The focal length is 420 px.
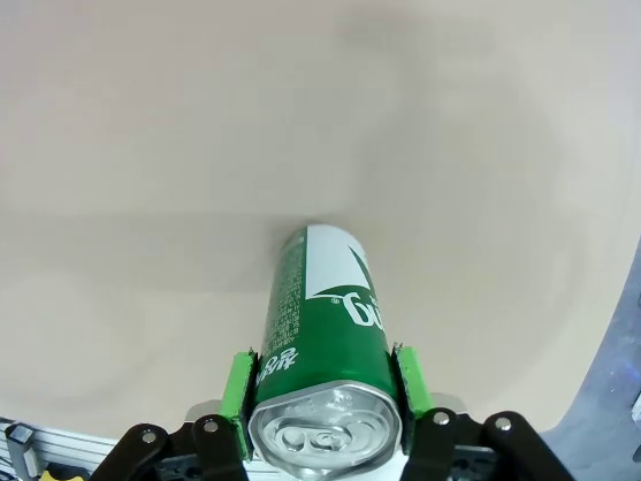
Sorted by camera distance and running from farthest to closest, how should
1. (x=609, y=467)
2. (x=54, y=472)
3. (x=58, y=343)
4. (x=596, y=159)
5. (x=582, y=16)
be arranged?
1. (x=609, y=467)
2. (x=54, y=472)
3. (x=58, y=343)
4. (x=596, y=159)
5. (x=582, y=16)

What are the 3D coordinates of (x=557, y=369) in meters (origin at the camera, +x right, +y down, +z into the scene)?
(0.189, 0.102, 0.286)

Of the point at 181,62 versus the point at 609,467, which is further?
the point at 609,467

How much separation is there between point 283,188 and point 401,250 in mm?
76

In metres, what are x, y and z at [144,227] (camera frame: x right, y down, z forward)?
(-0.103, -0.008, 0.230)

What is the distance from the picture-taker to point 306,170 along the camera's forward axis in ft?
0.719

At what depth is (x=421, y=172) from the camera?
22.0 centimetres

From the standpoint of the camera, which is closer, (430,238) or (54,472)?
(430,238)

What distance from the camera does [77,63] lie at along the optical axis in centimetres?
18.9

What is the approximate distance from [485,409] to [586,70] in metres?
0.255

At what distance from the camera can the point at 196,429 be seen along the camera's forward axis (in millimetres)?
103

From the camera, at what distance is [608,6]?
176 millimetres

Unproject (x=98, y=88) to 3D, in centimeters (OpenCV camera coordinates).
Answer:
(-12.0, -8.3, 19.6)

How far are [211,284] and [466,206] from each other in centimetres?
15.8

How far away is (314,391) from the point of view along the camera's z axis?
11.0cm

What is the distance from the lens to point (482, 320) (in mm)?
262

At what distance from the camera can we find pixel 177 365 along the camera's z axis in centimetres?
27.3

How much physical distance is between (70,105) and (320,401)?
0.205 metres

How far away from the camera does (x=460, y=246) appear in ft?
0.786

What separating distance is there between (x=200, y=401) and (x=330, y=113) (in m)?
0.222

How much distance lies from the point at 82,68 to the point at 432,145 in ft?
0.643

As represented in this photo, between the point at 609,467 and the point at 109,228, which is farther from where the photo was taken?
the point at 609,467

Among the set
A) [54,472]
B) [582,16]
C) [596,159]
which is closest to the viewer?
[582,16]
